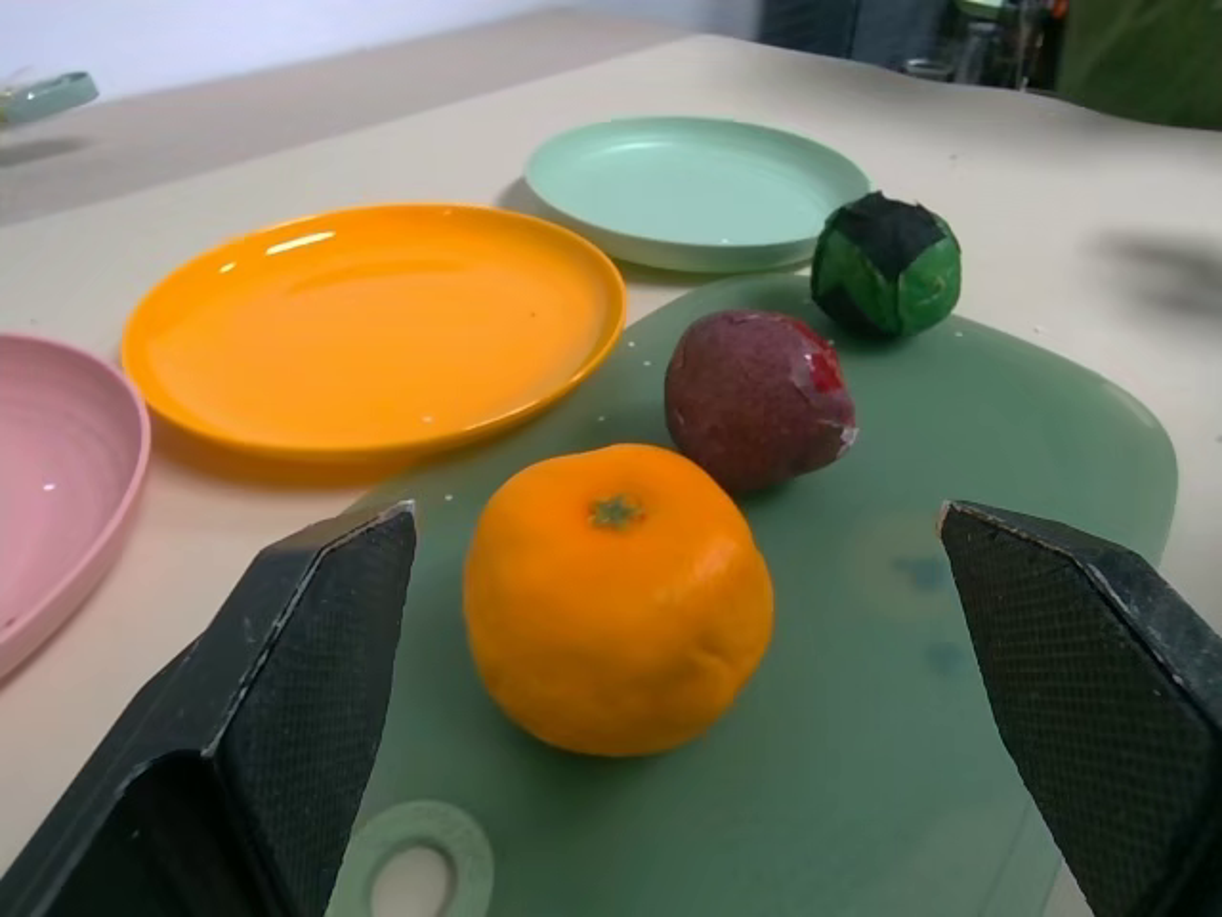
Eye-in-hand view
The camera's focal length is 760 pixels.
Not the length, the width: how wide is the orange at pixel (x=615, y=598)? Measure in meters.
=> Around 0.065 m
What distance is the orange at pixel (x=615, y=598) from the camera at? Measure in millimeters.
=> Around 146 mm
